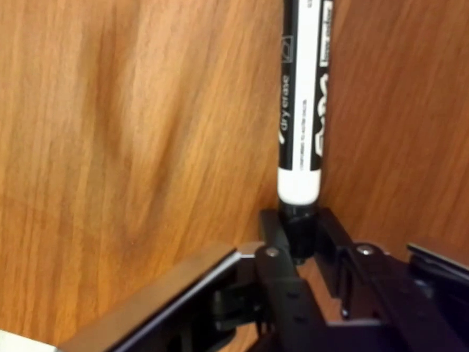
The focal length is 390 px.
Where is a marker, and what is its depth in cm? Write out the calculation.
Pixel: (303, 155)
Edges: (280, 106), (325, 109)
Size in pixels = √((325 - 280)² + (109 - 106)²) = 45 px
Physical size ≈ 1.6 cm
Distance from the camera = focal length × physical size / size in pixels = 390 × 1.6 / 45 = 13.9 cm
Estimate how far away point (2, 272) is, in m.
0.197
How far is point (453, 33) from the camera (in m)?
0.141
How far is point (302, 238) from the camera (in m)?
0.141
